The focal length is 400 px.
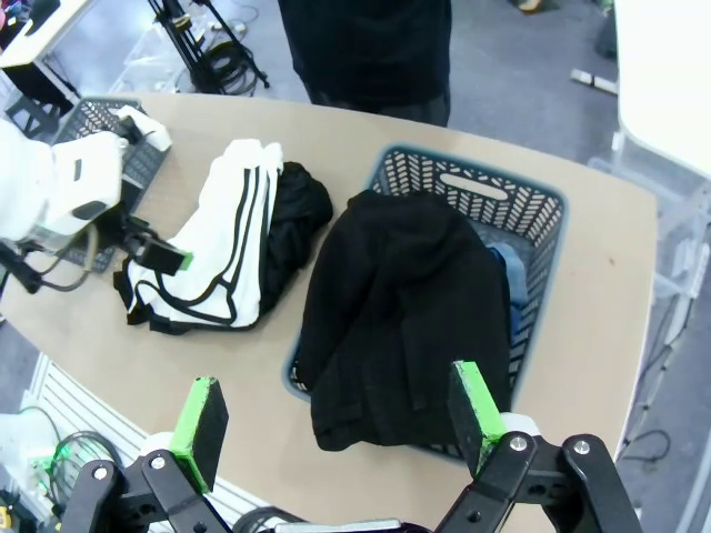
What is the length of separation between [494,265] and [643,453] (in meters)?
1.34

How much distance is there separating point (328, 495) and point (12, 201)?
47.1 cm

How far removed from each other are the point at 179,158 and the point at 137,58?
204.9 centimetres

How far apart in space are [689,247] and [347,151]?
1.42m

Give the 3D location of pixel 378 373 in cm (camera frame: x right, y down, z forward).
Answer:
(1.8, 7.6, 31.5)

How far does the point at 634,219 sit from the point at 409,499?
0.50 m

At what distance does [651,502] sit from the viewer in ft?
3.35

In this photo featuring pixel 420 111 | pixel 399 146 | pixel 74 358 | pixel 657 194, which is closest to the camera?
pixel 399 146

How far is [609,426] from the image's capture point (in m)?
0.42

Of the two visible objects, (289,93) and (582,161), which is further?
(289,93)

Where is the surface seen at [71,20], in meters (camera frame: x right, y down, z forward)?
(-1.184, -1.073, 1.129)

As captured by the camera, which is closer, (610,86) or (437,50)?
(437,50)

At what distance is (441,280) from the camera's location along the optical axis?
0.34 meters

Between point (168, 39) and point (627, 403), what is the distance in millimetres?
2754

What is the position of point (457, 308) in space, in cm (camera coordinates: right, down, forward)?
(8.4, 2.5, 32.6)

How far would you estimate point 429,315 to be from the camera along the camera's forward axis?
32.3 centimetres

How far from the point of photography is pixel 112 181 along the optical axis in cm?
27.1

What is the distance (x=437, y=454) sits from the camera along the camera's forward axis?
0.35 m

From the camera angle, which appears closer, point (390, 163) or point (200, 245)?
point (390, 163)

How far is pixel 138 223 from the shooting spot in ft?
1.22

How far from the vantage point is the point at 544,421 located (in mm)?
444

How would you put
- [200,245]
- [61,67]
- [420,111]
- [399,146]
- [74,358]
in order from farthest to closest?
[61,67]
[420,111]
[74,358]
[200,245]
[399,146]

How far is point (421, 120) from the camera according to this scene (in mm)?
770
